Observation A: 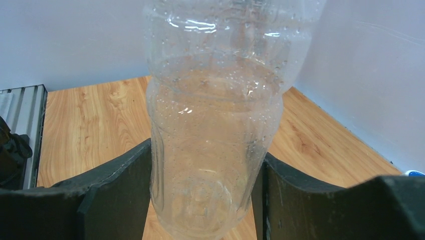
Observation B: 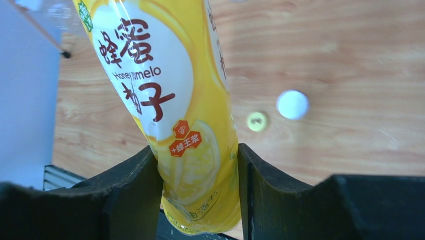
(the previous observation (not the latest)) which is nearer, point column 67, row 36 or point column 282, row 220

Point column 282, row 220.

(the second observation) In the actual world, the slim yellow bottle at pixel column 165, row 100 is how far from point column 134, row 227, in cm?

Roughly 5.0 cm.

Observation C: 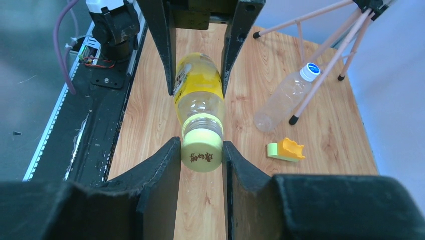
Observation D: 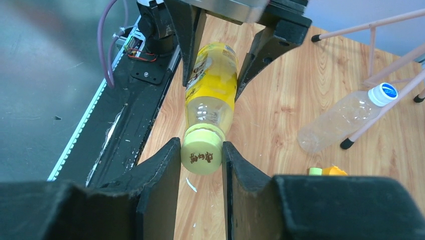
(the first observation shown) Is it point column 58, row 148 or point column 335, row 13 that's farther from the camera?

Point column 335, row 13.

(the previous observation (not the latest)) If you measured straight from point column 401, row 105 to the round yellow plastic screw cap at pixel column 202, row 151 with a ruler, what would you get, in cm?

Roughly 72.3 cm.

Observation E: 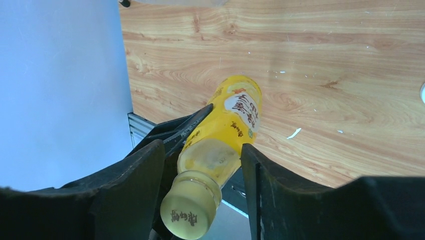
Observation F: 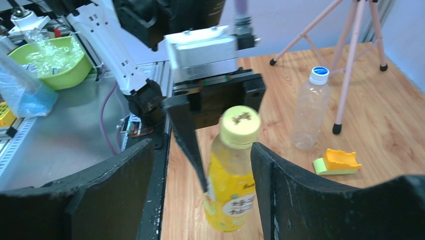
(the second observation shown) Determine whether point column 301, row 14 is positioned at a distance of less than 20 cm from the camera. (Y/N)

N.

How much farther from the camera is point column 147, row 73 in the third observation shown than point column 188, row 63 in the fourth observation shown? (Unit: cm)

33.9 cm.

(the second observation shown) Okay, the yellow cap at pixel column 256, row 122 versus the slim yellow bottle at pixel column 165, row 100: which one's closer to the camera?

The slim yellow bottle.

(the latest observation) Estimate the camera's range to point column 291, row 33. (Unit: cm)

Roughly 76.6 cm.

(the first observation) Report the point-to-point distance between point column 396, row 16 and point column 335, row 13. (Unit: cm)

Roughly 13.9 cm.

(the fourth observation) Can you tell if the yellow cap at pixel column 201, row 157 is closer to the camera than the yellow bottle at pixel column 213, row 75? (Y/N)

Y.

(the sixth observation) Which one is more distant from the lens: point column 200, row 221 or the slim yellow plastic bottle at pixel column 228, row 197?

Point column 200, row 221.

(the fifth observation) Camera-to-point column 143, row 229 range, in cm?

Roughly 10.6 cm.

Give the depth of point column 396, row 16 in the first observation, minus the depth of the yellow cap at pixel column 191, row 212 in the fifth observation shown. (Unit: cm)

33.2 cm.

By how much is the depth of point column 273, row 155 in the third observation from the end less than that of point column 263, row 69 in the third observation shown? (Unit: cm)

20.1 cm.

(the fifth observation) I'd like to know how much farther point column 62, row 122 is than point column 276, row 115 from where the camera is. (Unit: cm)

Roughly 24.4 cm.

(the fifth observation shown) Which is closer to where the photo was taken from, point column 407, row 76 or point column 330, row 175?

Point column 407, row 76.

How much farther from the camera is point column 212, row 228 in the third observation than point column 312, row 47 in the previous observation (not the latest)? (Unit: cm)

11.7 cm.

